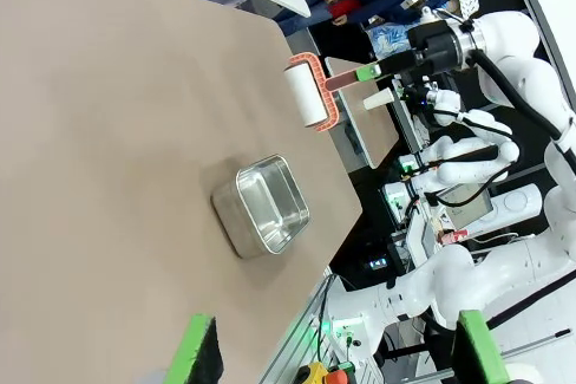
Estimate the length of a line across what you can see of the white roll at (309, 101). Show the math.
Physical size ≈ 9.8 cm
Endpoints: (296, 66), (317, 122)
Size in the image = √((317 - 296)² + (122 - 66)²) = 60 px
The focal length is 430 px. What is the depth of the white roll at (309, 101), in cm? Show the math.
Distance from the camera = focal length × physical size / size in the image = 430 × 9.8 / 60 = 70.2 cm
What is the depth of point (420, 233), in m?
2.47
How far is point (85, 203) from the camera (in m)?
0.38
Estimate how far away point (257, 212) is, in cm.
68.7
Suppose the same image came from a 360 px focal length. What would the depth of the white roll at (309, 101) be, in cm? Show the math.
Distance from the camera = focal length × physical size / size in the image = 360 × 9.8 / 60 = 58.8 cm
